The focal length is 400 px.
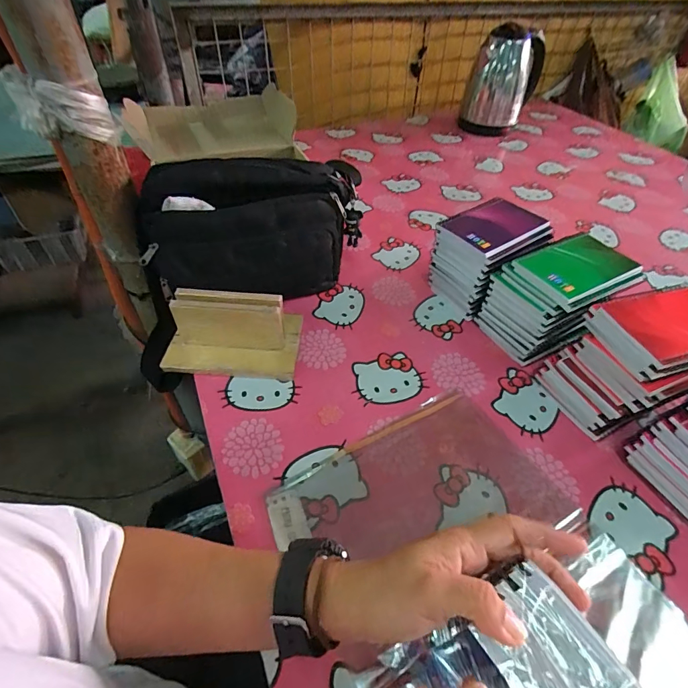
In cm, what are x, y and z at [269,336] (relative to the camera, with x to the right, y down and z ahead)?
(-9.2, -0.9, 48.4)

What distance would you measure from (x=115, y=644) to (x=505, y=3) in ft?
4.994

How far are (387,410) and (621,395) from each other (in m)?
0.240

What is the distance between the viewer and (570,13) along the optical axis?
117.2 centimetres

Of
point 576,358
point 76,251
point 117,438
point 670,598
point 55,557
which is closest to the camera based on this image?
point 55,557

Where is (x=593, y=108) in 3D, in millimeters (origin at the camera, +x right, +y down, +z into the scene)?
(753, -708, 1193)

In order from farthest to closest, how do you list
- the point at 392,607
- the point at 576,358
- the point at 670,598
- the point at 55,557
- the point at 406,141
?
the point at 406,141, the point at 576,358, the point at 670,598, the point at 55,557, the point at 392,607

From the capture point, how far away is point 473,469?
410mm

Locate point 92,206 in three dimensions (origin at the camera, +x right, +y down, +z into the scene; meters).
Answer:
(-0.299, -0.163, 0.470)

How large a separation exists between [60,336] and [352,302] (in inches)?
59.12

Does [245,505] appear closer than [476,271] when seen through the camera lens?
Yes

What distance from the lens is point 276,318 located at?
465 mm

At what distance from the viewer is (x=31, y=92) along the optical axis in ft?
1.244

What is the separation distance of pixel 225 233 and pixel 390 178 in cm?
50.6

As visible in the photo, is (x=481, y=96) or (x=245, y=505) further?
(x=481, y=96)

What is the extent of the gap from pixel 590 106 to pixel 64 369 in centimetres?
202.9

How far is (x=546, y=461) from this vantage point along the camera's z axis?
1.375 feet

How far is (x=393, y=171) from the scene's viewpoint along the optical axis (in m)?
0.881

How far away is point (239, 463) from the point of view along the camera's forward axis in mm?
410

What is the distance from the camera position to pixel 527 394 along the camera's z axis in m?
0.477

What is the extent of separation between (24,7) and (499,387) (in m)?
0.598

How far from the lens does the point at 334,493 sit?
39.1cm

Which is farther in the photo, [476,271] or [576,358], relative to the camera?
[476,271]
